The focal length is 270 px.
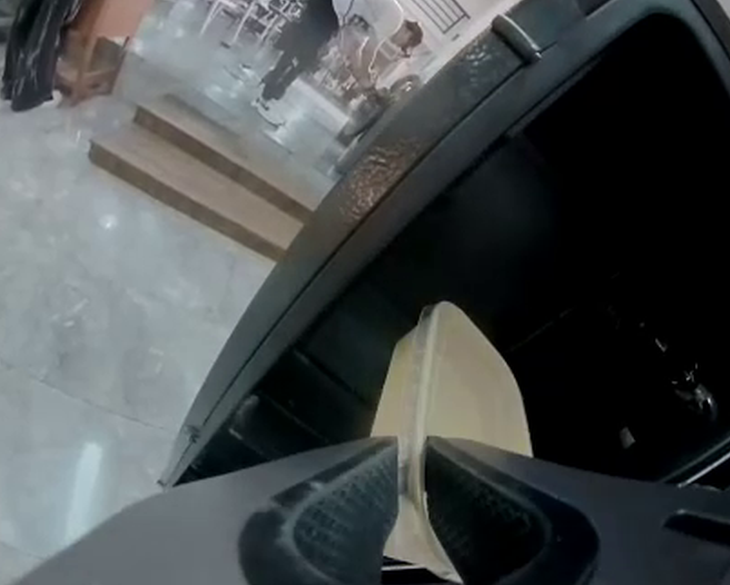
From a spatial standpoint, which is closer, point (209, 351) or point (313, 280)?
point (313, 280)

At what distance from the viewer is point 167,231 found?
3.784 feet

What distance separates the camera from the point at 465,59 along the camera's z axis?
97 millimetres

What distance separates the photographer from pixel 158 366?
814mm

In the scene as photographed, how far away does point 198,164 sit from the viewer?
1.415 meters

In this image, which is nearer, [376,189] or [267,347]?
[376,189]

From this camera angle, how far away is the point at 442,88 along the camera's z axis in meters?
0.105

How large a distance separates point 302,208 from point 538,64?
171.7 centimetres

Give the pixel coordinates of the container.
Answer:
(458, 389)

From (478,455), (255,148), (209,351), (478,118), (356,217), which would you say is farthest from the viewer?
(255,148)

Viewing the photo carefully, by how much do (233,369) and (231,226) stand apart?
134.4 centimetres

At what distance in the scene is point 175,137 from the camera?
4.434 ft

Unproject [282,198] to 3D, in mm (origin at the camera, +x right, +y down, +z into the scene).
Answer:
(-507, -565, 1637)

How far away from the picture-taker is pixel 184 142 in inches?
54.23

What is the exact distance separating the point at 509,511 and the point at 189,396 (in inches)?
40.45

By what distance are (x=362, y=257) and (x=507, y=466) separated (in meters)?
0.114

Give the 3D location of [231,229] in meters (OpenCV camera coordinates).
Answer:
(-0.690, -0.322, 1.375)

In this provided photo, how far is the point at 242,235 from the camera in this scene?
1398mm
